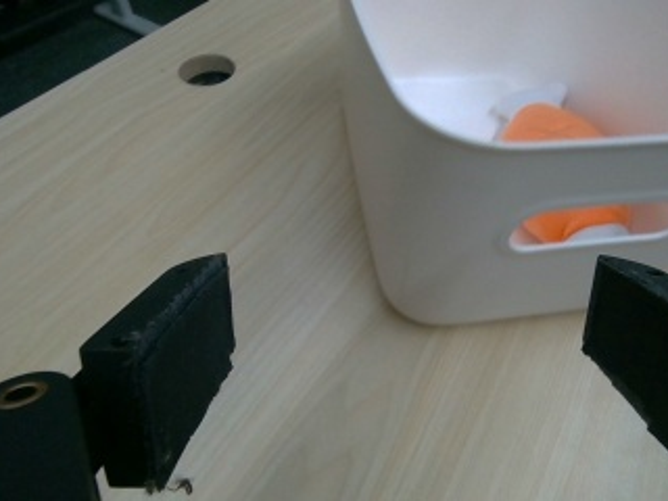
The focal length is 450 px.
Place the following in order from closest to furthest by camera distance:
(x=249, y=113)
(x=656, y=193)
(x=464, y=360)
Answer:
(x=656, y=193) < (x=464, y=360) < (x=249, y=113)

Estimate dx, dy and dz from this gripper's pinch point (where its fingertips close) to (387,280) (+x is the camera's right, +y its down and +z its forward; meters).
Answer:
(0.011, 0.009, 0.139)

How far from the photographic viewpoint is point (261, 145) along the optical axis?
0.357 meters

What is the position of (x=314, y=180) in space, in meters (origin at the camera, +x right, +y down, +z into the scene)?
(-0.014, -0.051, 0.336)

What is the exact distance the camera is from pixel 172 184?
1.095ft

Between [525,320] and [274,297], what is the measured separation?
6.06 inches

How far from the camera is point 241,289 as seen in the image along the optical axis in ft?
0.932

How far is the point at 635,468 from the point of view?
22.0 cm

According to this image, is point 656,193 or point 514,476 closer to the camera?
point 656,193

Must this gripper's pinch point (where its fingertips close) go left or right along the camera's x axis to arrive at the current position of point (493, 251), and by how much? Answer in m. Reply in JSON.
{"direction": "right", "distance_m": 0.052}

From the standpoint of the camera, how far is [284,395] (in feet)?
0.807

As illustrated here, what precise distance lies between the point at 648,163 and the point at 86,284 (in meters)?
0.300

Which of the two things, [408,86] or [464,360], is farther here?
[408,86]

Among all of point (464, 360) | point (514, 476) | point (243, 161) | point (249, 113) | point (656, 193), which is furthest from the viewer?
point (249, 113)

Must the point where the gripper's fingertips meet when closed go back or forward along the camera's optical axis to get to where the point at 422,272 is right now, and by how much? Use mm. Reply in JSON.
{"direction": "forward", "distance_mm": 106}

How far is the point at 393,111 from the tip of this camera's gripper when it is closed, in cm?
7.5

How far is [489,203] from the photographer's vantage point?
0.556 ft

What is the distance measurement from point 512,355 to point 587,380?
1.72 inches

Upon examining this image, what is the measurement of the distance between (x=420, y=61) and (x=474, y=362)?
0.849 feet

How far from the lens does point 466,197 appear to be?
0.168 m

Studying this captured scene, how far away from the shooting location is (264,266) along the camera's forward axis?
293mm

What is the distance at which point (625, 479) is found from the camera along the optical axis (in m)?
0.218

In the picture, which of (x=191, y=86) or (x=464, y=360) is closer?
(x=464, y=360)

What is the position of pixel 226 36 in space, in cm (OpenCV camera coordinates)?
(-10.3, -20.6, 44.4)

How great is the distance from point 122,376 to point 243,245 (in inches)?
9.44

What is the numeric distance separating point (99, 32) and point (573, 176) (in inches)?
77.64

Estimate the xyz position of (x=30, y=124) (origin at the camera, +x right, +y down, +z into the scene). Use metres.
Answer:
(-0.236, -0.099, 0.371)
